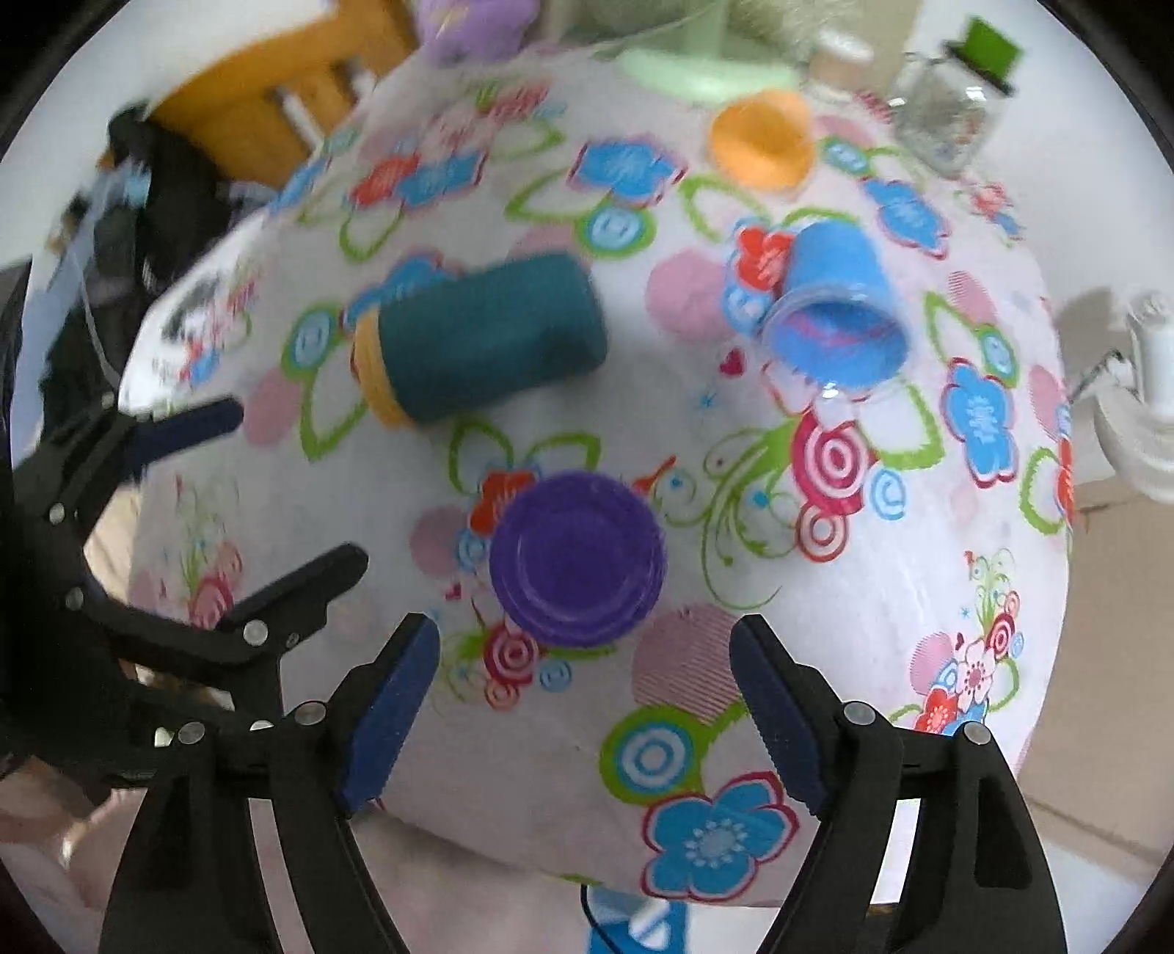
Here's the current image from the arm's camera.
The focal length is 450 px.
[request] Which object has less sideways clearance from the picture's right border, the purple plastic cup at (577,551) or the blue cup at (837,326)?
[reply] the blue cup
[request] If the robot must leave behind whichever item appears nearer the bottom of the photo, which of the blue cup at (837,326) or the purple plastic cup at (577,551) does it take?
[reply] the blue cup
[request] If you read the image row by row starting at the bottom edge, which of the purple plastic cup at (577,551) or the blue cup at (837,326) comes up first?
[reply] the purple plastic cup
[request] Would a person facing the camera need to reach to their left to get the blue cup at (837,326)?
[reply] yes
